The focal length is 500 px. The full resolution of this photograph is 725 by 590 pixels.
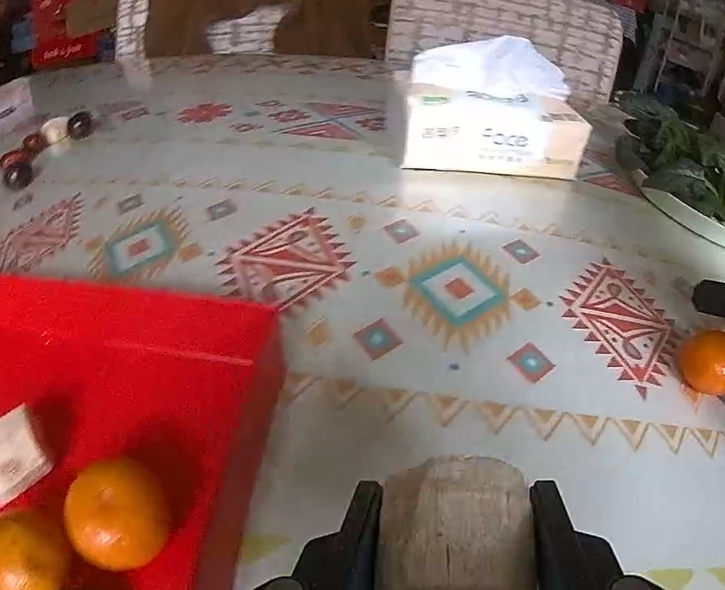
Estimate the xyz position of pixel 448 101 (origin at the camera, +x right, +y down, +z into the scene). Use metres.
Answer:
(0.053, -0.133, 0.317)

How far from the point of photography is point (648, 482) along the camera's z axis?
0.168 metres

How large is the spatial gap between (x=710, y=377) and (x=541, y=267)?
0.116m

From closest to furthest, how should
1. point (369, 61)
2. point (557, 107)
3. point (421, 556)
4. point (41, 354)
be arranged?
point (421, 556)
point (41, 354)
point (557, 107)
point (369, 61)

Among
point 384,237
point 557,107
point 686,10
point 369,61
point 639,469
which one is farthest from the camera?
point 686,10

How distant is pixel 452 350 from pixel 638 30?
4178mm

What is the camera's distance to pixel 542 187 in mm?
354

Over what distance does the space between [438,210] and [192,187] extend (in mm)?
168

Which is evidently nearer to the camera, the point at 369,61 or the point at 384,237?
the point at 384,237

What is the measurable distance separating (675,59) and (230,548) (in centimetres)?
418.6

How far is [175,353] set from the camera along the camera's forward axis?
0.208 m

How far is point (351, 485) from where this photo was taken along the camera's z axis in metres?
0.170

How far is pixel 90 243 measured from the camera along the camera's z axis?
27.8 centimetres

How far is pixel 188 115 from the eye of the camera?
432mm

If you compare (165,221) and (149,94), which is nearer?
(165,221)

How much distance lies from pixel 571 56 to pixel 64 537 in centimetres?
92.5

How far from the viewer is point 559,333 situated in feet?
0.766

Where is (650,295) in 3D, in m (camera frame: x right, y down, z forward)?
(0.172, -0.004, 0.264)

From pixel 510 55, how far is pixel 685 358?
262 millimetres

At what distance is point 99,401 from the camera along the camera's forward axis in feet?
0.617

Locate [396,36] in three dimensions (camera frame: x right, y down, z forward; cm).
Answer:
(3.8, -44.2, 76.7)

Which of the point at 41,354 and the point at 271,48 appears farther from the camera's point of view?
the point at 271,48

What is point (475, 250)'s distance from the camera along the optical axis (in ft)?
0.925
